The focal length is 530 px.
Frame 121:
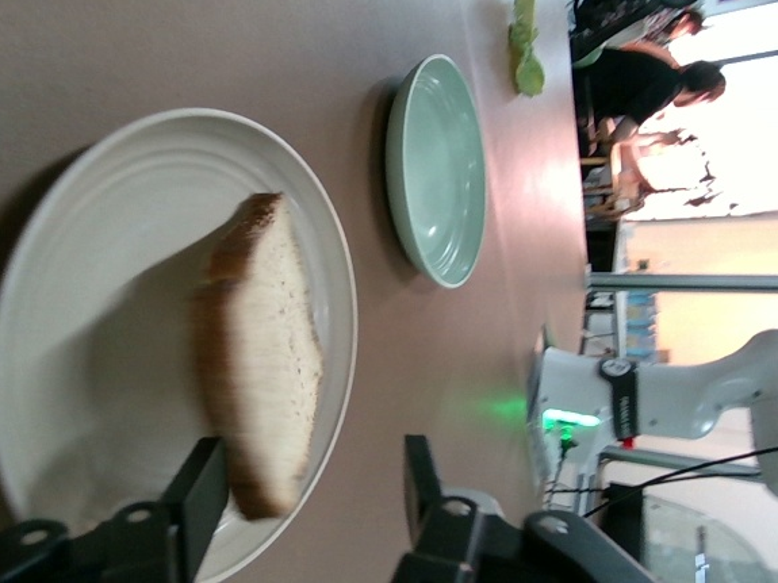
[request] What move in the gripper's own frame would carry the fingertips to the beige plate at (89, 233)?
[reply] 8.5 cm left, 7.1 cm up, 3.3 cm forward.
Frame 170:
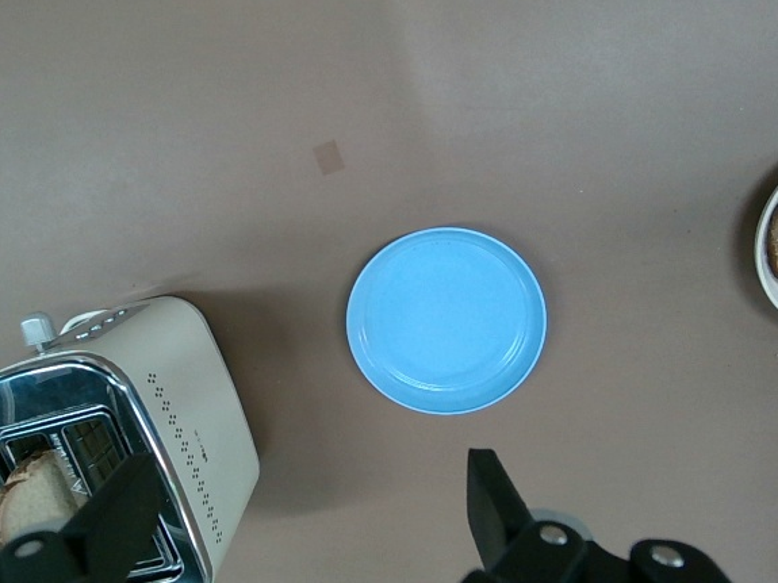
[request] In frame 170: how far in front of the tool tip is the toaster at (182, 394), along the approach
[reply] 29.1 cm.
